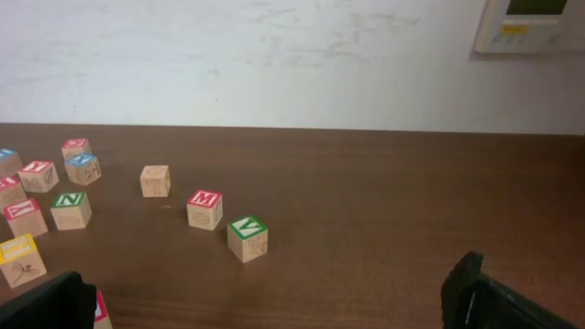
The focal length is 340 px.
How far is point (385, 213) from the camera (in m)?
0.404
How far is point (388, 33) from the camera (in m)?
0.537
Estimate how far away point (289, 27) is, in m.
0.539
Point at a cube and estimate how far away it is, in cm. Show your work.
Pixel: (18, 257)
Endpoints: (11, 240), (28, 281)
Size in the image = √((28 - 11)² + (281 - 240)²) = 44 px
Physical size ≈ 4.1 cm
Depth = focal length · physical size / size in the image = 340 · 4.1 / 44 = 31.7 cm
